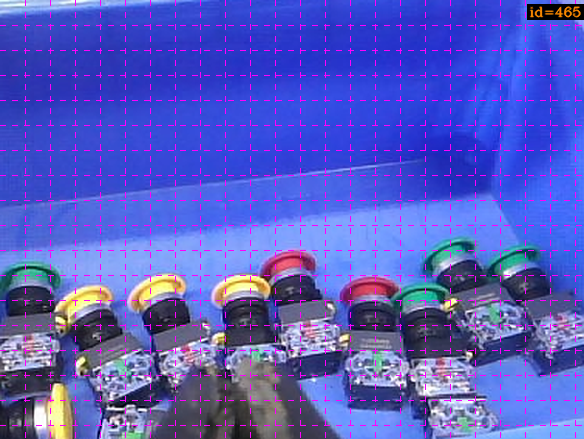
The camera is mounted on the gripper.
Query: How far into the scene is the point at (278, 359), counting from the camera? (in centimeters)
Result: 44.3 cm
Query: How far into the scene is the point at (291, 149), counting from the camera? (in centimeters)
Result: 56.3 cm
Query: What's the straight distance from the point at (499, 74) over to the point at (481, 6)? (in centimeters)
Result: 5.6 cm
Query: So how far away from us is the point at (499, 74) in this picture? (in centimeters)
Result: 54.6 cm
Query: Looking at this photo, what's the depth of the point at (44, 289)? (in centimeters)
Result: 45.6 cm
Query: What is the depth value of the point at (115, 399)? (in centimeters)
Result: 41.1 cm
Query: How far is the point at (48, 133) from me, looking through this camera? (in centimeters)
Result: 49.7 cm
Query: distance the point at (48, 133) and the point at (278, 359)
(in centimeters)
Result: 21.4 cm
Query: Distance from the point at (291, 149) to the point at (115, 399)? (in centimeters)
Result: 23.5 cm
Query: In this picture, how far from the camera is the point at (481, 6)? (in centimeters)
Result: 51.1 cm
